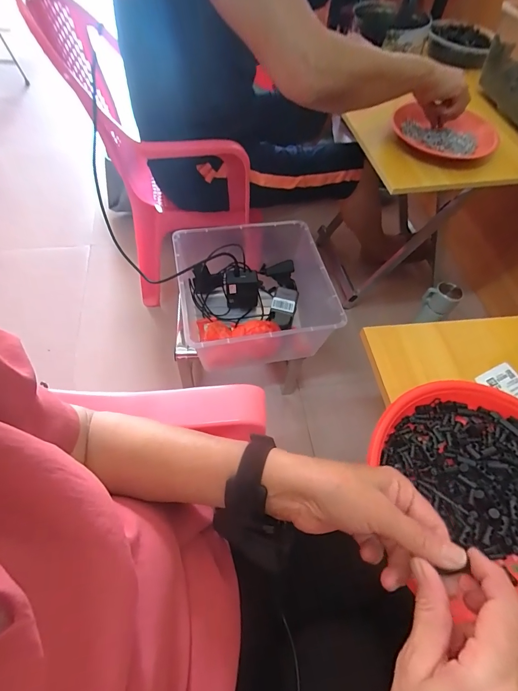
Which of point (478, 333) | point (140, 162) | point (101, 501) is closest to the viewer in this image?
point (101, 501)

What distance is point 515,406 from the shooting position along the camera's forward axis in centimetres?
39.9

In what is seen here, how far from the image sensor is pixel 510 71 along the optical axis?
29.66 inches

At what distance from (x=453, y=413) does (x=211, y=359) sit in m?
0.423

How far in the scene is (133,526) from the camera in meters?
0.270

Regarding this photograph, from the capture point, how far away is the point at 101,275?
130.7 cm

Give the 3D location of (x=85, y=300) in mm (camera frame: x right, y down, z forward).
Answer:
(-703, -181, 1424)

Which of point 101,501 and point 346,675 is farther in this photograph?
point 346,675

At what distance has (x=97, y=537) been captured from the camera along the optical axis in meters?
0.216

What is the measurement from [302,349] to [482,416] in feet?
1.239

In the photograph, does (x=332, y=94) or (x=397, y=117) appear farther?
(x=397, y=117)

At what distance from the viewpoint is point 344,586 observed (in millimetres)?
355

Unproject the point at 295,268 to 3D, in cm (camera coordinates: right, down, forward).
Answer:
(9.0, -18.8, 86.2)

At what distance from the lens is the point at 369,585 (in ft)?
1.150

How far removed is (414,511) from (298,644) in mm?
199

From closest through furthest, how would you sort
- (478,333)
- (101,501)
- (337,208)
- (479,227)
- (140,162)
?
(101,501), (478,333), (140,162), (479,227), (337,208)

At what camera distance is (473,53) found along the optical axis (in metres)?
0.880

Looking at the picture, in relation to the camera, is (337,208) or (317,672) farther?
(337,208)

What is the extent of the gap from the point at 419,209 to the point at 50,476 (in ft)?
4.772

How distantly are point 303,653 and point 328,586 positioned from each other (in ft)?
0.198

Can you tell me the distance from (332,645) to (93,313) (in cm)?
138.1

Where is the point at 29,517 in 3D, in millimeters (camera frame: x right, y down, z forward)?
(-129, 96, 197)

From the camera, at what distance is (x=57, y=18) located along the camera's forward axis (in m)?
0.643
